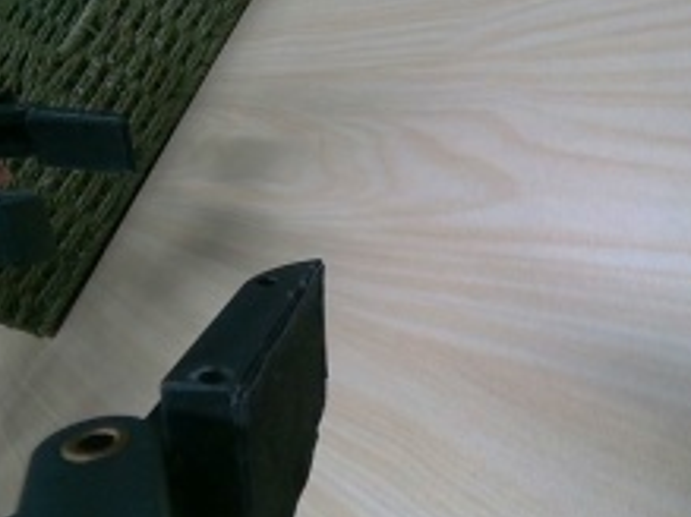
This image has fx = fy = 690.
Between the spot at (575,156) and the spot at (216,181), the one closer to the camera is the spot at (575,156).
Of the spot at (48,231) and the spot at (597,55), the camera is farther from the spot at (48,231).
The camera depth at the spot at (307,102) is 33 cm.
The spot at (339,228) sits 26 cm from the camera.
The camera depth at the spot at (487,260) is 20 cm.
The estimated distance from the spot at (487,260) to the spot at (307,102) is 16 cm.
